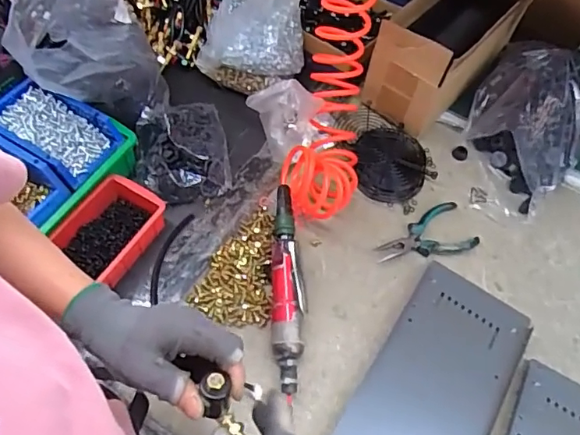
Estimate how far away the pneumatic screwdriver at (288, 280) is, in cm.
67.4
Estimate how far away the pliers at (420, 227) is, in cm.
71.9
